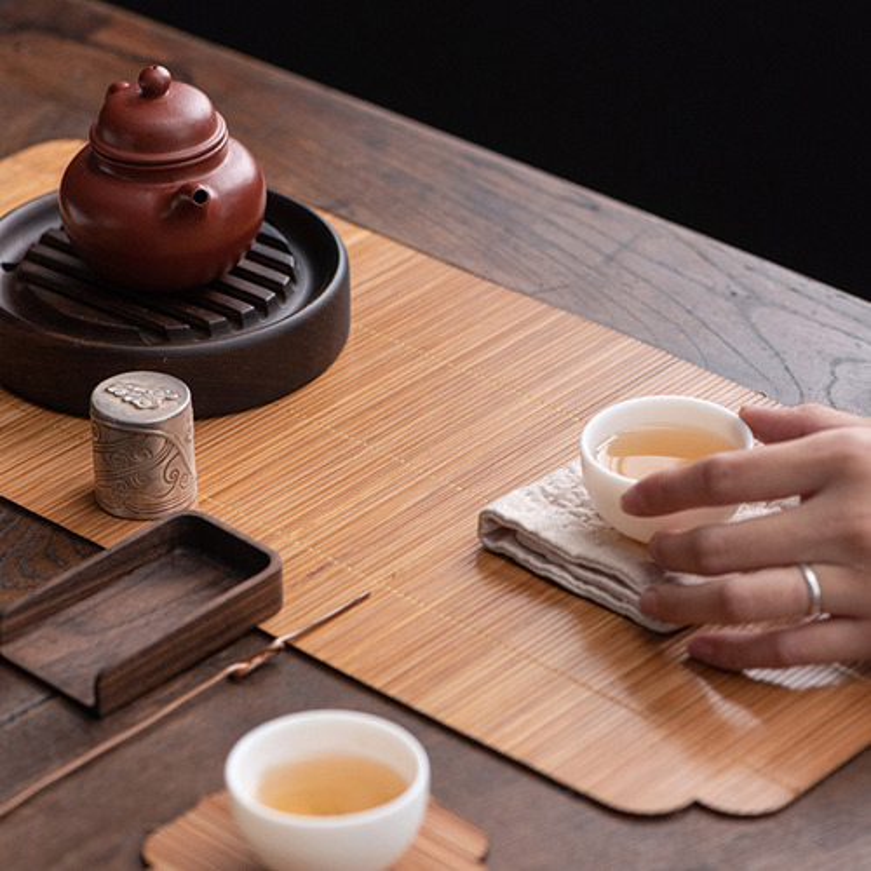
Query: Checking: how far is the linen cloth @ (575, 542) from the red clay teapot @ (161, 189)?
Result: My estimate is 237 millimetres.
Query: Give an estimate of the distance between the white porcelain teacup @ (643, 420) and the silver ring on finger @ (812, 589).
Result: Around 112 millimetres.
Query: does the white porcelain teacup @ (643, 420) exceed 700 millimetres in distance from the camera
True or false?
Result: true
Query: Camera-to-silver ring on finger @ (812, 589) range?
Result: It's about 833 millimetres away.
Query: What depth does the camera see the teapot lid @ (157, 121) at?
Result: Around 975 millimetres.
Query: Is the spot at (835, 514) or is the red clay teapot @ (161, 189) the farther one from the camera?
Result: The red clay teapot @ (161, 189) is further away.
Query: I'd like the distance from the camera to the linen cloth @ (575, 542).
Result: Roughly 891 millimetres.
Query: Please estimate how far the teapot lid @ (157, 121) lies from the spot at (87, 370).
Result: About 106 millimetres, straight-line.
